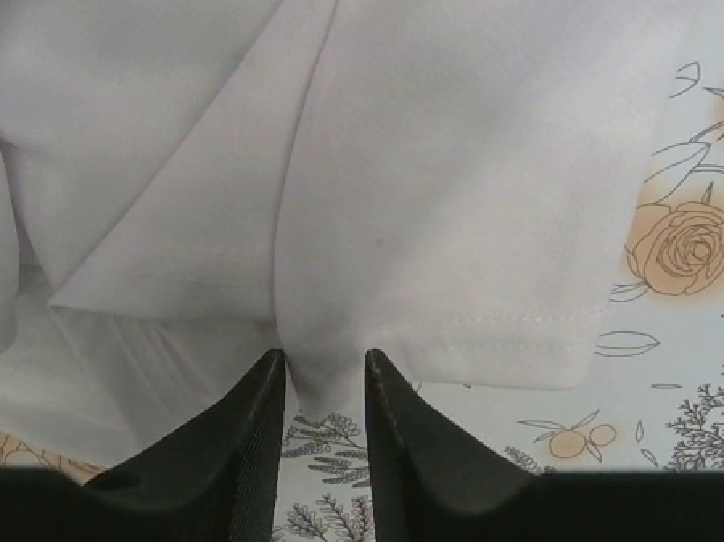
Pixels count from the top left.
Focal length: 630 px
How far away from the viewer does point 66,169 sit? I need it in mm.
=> 130 mm.
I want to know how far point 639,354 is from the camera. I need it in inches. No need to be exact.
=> 7 in.
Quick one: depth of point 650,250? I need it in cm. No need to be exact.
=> 17 cm.
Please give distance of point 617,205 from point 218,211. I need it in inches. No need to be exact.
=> 4 in.
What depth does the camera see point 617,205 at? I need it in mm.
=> 153 mm.
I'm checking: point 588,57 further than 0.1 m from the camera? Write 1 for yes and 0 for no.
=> 1
